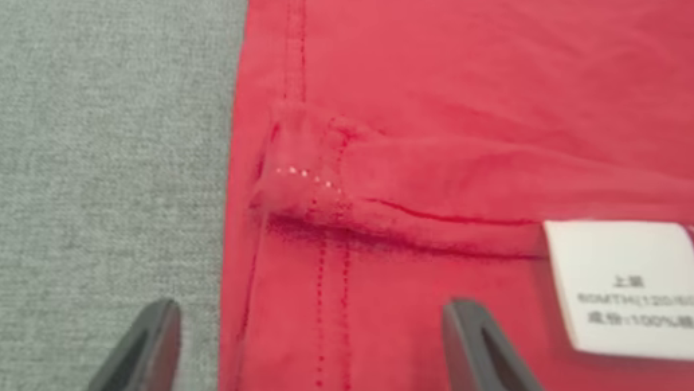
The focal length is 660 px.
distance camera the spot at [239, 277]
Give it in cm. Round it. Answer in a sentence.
In this image, the depth of the spot at [239, 277] is roughly 13 centimetres.

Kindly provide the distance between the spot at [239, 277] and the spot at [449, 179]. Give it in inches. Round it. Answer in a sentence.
A straight line from the spot at [239, 277] to the spot at [449, 179] would be 2 inches long.

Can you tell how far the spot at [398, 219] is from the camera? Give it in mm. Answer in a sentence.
The range from the camera to the spot at [398, 219] is 137 millimetres.

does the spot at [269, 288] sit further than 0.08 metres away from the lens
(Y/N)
Y.

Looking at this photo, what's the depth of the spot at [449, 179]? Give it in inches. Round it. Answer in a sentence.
From where the picture was taken, the spot at [449, 179] is about 6 inches away.

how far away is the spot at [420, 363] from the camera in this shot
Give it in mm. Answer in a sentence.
In camera coordinates, the spot at [420, 363] has a depth of 119 millimetres.

